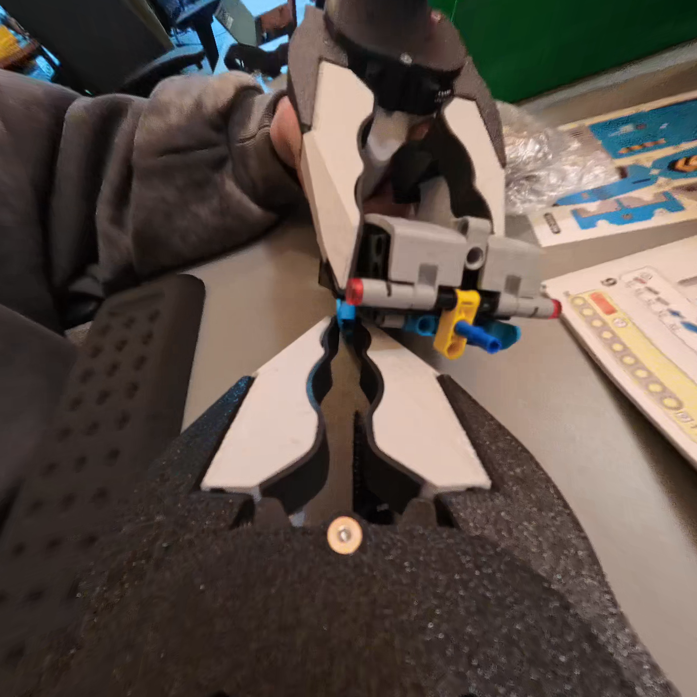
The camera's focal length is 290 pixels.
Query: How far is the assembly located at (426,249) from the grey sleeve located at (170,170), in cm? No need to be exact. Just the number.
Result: 26
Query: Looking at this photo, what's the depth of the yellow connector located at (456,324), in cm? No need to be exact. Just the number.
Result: 10
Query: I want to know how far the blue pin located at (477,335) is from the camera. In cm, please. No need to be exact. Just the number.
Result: 10
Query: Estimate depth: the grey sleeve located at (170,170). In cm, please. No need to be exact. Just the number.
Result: 24
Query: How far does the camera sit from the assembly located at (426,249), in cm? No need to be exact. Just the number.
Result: 9
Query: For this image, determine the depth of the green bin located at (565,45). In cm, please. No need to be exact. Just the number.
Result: 25
